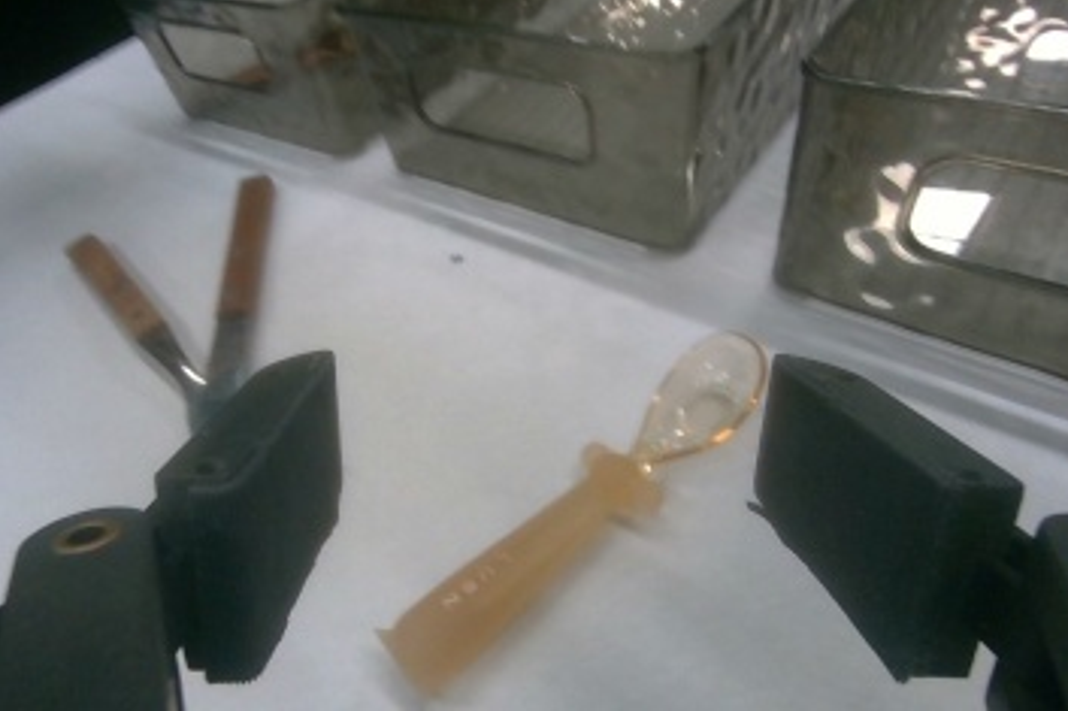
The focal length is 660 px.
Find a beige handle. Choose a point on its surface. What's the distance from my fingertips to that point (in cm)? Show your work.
Where the fingertips would meet: pixel (541, 386), depth ≈ 11.2 cm
Beige handle: pixel (449, 627), depth ≈ 15.4 cm
Forward = object depth - fingertip depth = 15.4 - 11.2 = 4.2 cm
Right of the fingertips ≈ -1.8 cm
Down from the fingertips ≈ 5.9 cm
Straight-line distance = √(forward² + right² + down²) = √(4.2² + (-1.8)² + 5.9²) = 7.5 cm
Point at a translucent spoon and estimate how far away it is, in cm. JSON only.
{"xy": [706, 400], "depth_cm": 19.9}
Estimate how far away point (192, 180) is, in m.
0.344
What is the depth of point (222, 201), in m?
0.326
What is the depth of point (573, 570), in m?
0.173
